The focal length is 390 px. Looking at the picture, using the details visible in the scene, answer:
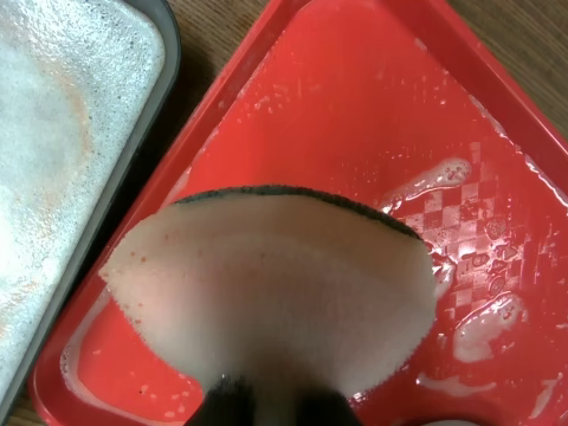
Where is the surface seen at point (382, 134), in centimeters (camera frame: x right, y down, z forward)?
(5.3, -4.2, 20.8)

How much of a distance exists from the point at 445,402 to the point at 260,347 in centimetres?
28.2

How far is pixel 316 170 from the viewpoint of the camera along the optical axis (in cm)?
20.6

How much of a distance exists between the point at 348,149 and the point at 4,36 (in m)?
0.164

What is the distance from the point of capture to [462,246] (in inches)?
9.66

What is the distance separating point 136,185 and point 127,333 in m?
0.086

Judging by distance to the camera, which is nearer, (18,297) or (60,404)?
(18,297)

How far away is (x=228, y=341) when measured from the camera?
7.2 cm

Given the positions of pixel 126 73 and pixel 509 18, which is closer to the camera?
pixel 126 73

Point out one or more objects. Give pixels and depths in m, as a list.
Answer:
- pale semicircular sponge [278,295]: 0.072 m

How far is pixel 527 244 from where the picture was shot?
256mm

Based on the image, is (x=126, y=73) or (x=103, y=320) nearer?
(x=126, y=73)

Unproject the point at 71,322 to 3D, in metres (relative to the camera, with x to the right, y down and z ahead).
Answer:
(-0.114, 0.059, 0.204)

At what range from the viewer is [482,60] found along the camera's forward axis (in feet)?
0.649

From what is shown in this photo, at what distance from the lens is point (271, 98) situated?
0.189 meters

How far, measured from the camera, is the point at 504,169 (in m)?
0.233

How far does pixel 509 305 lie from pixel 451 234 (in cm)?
8.2

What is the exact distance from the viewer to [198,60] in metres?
0.178
